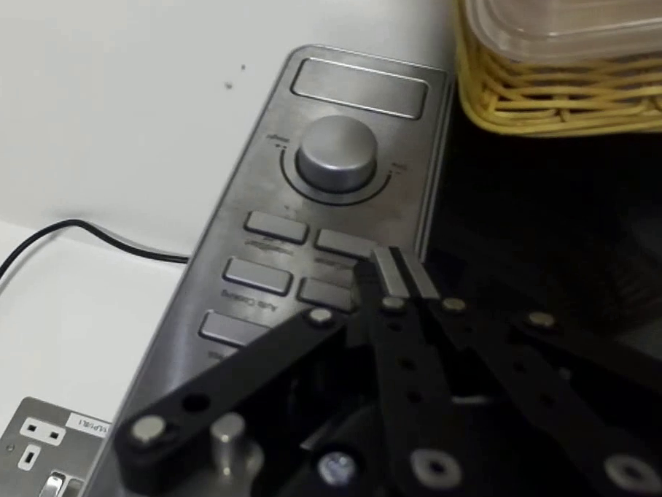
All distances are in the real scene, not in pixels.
Prompt: Distance, the point at (2, 314) to the point at (285, 75)? No need to be exact.
Response: Approx. 42 cm

Prompt: If I'm looking through this camera, how far away is the raised dial? No need to be exact.
Response: Approx. 20 cm

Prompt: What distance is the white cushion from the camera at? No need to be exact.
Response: Not in frame

Prompt: What's the camera's distance to the point at (247, 293)? No need to be exact.
Response: Approx. 17 cm

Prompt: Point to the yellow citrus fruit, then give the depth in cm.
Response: No yellow citrus fruit in view

